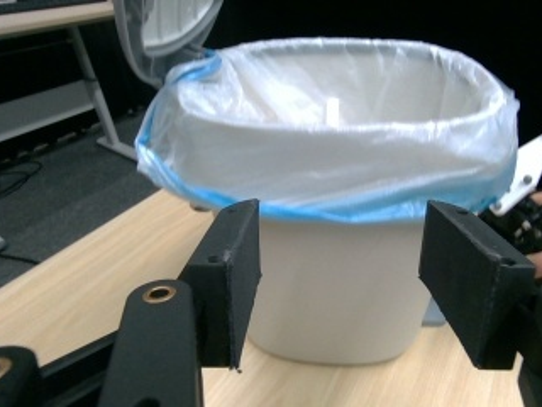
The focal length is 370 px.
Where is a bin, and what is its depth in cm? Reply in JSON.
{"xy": [346, 129], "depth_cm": 18.5}
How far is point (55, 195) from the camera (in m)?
1.719
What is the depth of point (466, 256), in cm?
8.1
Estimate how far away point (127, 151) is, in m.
1.973
